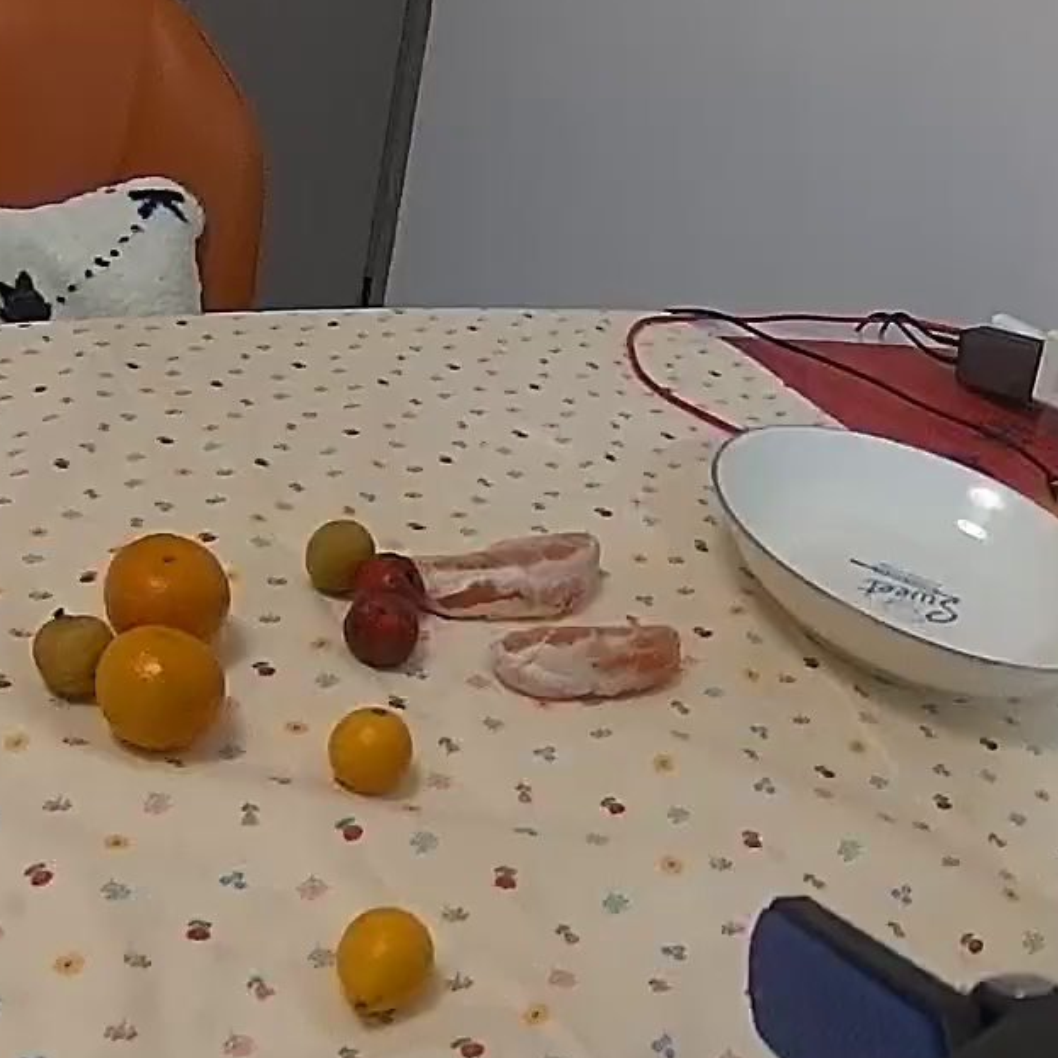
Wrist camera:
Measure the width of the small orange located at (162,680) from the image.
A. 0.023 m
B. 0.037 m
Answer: B
